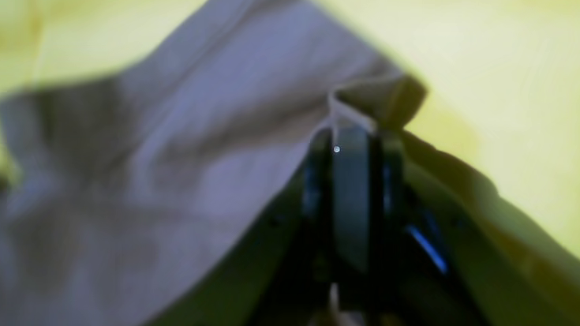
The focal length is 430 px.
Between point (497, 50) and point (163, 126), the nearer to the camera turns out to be point (497, 50).
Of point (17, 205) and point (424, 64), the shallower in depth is point (424, 64).
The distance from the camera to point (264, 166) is 15.0 centimetres.
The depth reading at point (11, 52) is 23.5 centimetres.
